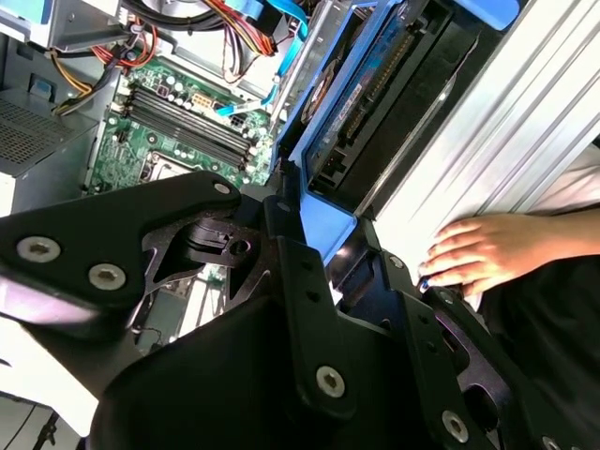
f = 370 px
From this vantage point, how far off is point 297,264? 0.089 meters
From this vantage point, how far off is point 137,153? 0.422 meters
From this vantage point, how far off is point 539,348? 0.687 meters
From this vantage point, how far off is point 462,174? 0.466 meters
From this vantage point, how far off is point 103,103? 0.402 meters
